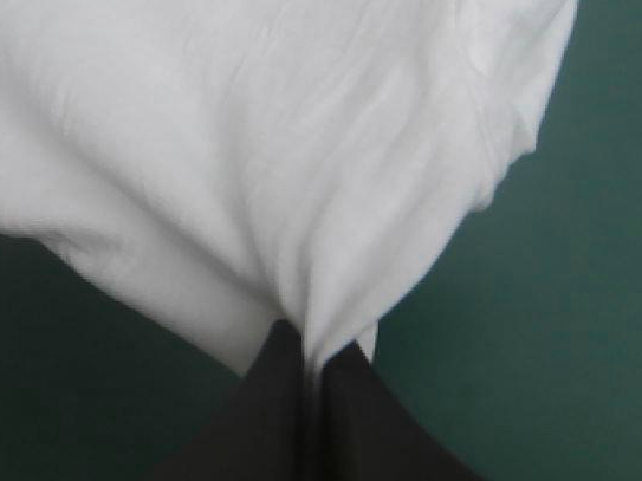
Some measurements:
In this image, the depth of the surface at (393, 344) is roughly 20.0 cm.
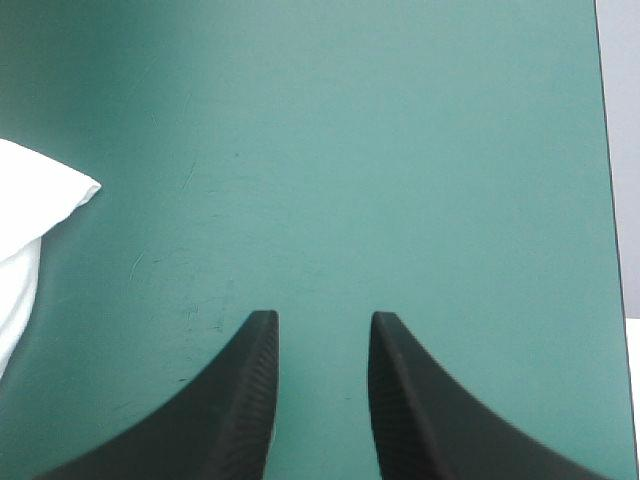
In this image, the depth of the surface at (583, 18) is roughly 49.9 cm.
